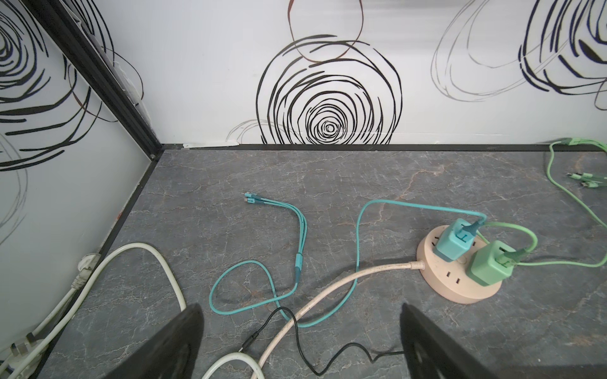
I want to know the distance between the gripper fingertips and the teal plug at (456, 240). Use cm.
About 26.2 cm.

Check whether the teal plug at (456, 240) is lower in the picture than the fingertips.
No.

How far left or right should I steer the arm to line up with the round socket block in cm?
It's 19.9 cm to the right.

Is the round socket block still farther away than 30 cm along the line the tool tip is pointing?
no

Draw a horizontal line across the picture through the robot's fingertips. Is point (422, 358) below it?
Yes.

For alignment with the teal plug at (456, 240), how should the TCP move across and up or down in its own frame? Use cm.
The gripper should go 19.8 cm to the right and 8.2 cm down.

